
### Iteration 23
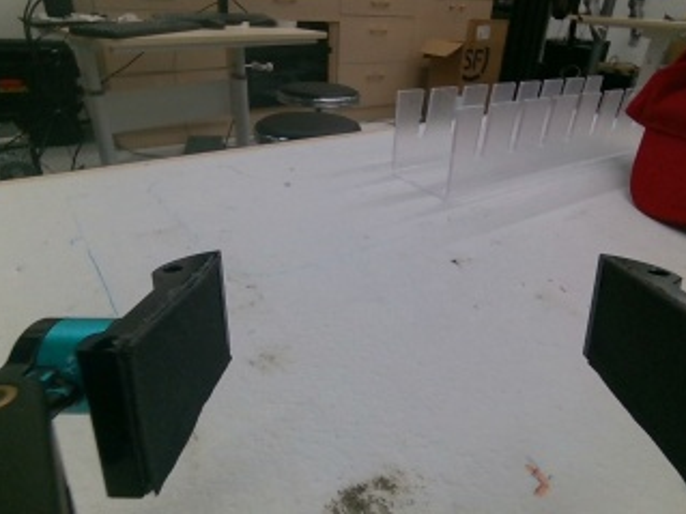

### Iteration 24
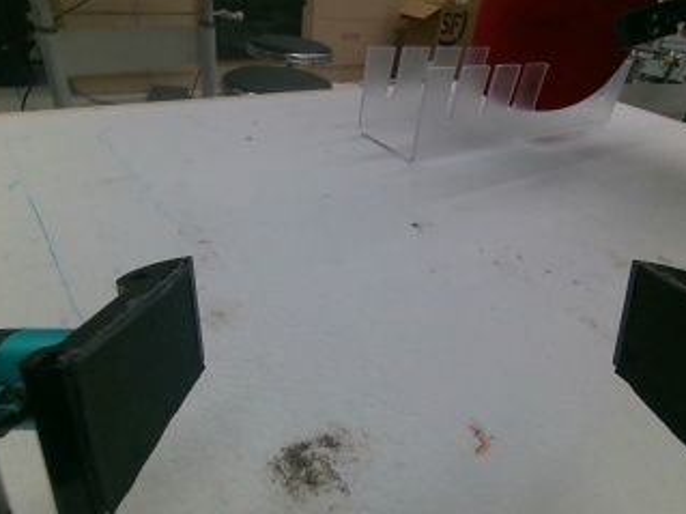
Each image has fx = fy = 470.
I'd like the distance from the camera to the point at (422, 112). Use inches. 12.9 inches
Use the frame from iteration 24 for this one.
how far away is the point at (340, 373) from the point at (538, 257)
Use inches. 5.6 inches
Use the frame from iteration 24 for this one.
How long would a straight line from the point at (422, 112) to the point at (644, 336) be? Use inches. 10.5 inches
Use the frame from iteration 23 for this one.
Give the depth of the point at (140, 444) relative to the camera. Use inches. 2.7 inches
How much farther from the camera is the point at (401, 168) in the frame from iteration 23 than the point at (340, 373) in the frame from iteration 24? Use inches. 8.7 inches
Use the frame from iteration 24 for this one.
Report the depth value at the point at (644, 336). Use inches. 3.5 inches
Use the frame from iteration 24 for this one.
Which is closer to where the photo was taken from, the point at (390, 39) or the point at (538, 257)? the point at (538, 257)
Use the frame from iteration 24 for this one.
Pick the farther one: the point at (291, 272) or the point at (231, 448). the point at (291, 272)
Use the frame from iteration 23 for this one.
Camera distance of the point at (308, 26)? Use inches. 106.3 inches
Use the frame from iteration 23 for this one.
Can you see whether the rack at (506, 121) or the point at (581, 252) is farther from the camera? the rack at (506, 121)
